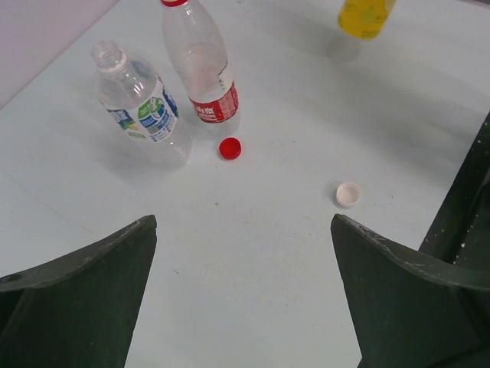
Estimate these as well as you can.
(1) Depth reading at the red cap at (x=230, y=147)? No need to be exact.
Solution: 44 cm
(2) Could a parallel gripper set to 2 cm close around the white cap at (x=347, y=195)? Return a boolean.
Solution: false
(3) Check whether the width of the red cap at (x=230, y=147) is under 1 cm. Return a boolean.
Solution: false
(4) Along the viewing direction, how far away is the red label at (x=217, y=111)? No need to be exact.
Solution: 39 cm
